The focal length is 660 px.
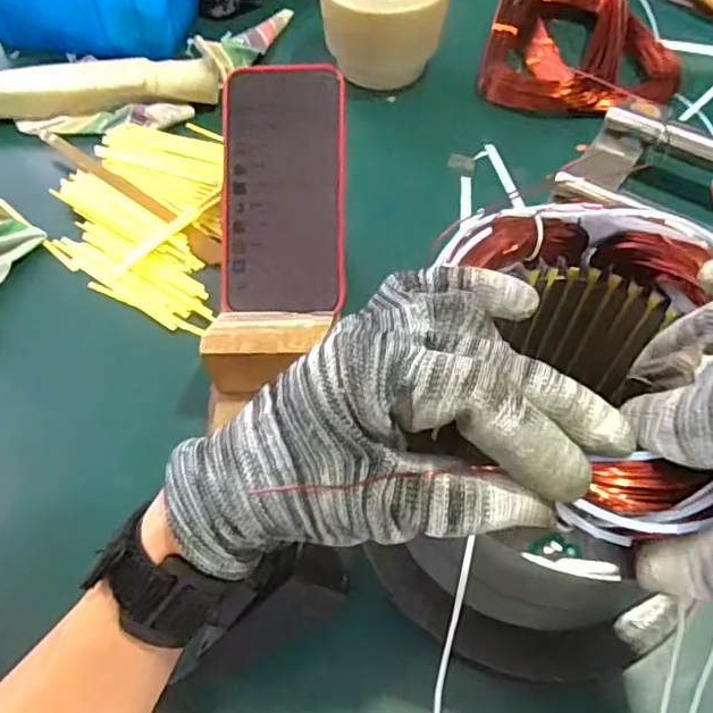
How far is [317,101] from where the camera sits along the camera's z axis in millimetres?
421

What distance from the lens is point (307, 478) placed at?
0.216 m

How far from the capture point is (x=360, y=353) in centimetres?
20.8

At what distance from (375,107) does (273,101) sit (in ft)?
0.579

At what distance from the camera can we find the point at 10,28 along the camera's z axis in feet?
2.000

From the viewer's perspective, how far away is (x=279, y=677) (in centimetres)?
34.6

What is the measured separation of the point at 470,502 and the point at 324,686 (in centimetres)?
19.2

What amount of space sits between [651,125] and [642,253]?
0.915 ft

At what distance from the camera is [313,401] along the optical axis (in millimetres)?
213

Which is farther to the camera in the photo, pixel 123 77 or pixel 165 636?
pixel 123 77

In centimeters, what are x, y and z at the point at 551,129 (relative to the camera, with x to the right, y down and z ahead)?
(16.8, -19.7, 56.4)

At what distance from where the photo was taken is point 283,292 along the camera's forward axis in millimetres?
442

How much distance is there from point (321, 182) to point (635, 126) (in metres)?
0.255

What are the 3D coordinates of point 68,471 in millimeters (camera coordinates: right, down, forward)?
(-204, 81, 461)

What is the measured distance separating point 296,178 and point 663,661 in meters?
0.347

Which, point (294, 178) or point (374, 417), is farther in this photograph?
point (294, 178)

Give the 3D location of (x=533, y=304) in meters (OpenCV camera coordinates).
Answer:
(0.063, -0.019, 0.238)

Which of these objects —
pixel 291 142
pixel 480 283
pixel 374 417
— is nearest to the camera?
pixel 374 417

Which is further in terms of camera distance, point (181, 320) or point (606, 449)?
point (181, 320)

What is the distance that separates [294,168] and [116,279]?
153 mm

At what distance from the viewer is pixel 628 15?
59.5 cm

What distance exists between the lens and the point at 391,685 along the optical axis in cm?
34.4

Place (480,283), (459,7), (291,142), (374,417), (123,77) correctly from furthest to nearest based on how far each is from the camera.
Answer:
(459,7) → (123,77) → (291,142) → (480,283) → (374,417)
